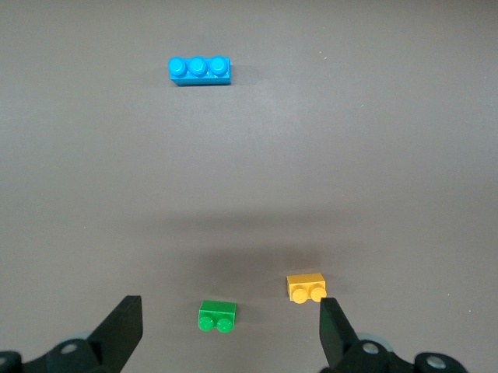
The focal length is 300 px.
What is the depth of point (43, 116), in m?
0.514
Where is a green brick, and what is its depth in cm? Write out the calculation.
Location: (217, 316)
Opposite edges: (199, 315), (235, 318)
Size in the image = √((235 - 199)² + (318 - 315)²) = 36 px
Physical size ≈ 6.3 cm
Depth = focal length × physical size / size in the image = 300 × 6.3 / 36 = 52.5 cm
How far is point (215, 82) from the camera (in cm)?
49.9
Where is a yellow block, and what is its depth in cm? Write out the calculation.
Location: (305, 288)
Opposite edges: (287, 290), (325, 286)
Size in the image = √((325 - 287)² + (290 - 286)²) = 38 px
Physical size ≈ 6.5 cm
Depth = focal length × physical size / size in the image = 300 × 6.5 / 38 = 51.3 cm
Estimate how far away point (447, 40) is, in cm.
49.9
